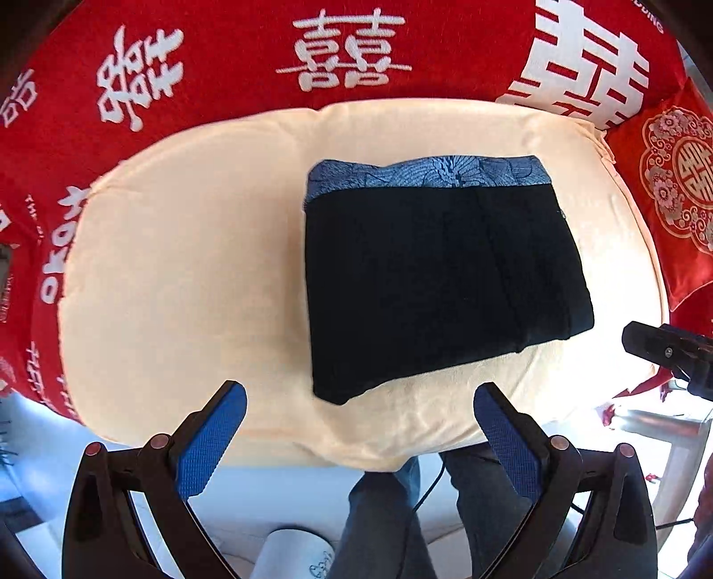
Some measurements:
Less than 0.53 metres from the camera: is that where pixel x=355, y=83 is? Yep.
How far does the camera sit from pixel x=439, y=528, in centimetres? It's about 66.9 centimetres away.
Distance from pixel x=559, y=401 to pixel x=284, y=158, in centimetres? Straight line: 49.4 centimetres.
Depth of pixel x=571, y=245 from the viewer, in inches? Close to 8.2 inches.
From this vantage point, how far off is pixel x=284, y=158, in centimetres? Looks like 34.4 centimetres.
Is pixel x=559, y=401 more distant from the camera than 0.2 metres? Yep.
